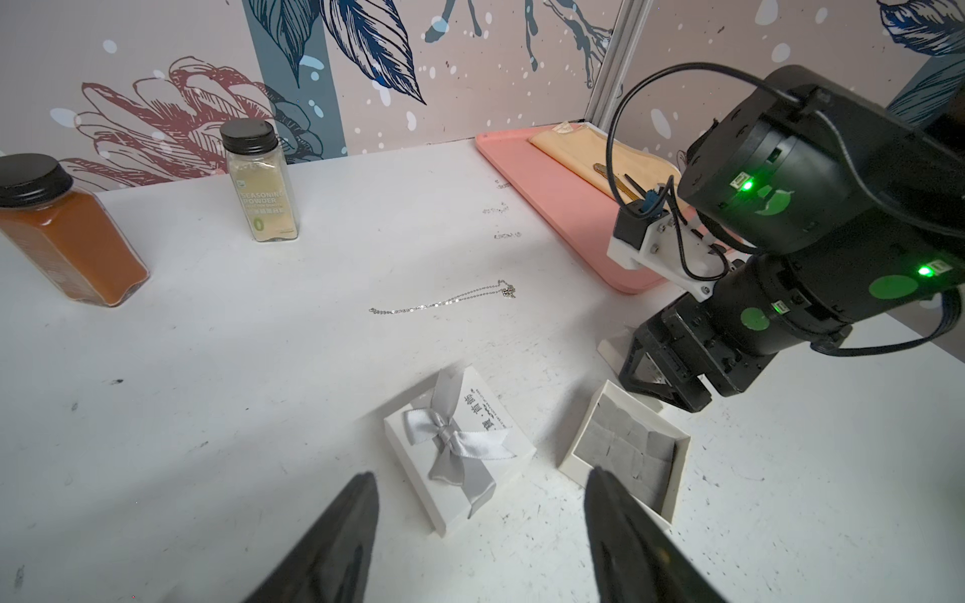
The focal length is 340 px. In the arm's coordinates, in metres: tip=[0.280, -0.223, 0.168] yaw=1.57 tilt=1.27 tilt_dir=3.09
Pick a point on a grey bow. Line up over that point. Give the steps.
Grey bow: pixel (454, 444)
Going straight down, the gripper lands at: (439, 580)
Offset right in the picture ≈ 0.001 m
Offset up in the picture ≈ 0.058 m
Picture right, in the arm's axes = (cos(yaw), sin(yaw)) = (cos(1.57), sin(1.57)) = (0.001, 1.000)
Picture up, in the arm's axes = (-sin(yaw), cos(yaw)) = (-1.000, 0.001)
Move = offset right × picture right + offset up × picture up = 0.001 × (0.001, 1.000) + 0.058 × (-1.000, 0.001) = (-0.058, 0.001) m
Goal = tip + move = (0.280, -0.223) + (-0.058, 0.001) = (0.222, -0.222) m
Length of the move = √((-0.058)² + 0.001²) = 0.058 m
Lined up to begin with (within 0.02 m)? 0.058 ≥ 0.02, so no
